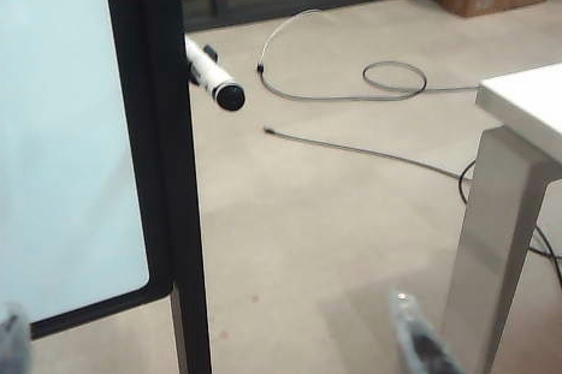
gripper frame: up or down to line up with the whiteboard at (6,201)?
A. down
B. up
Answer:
A. down
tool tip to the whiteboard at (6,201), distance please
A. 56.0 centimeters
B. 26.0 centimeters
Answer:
B. 26.0 centimeters
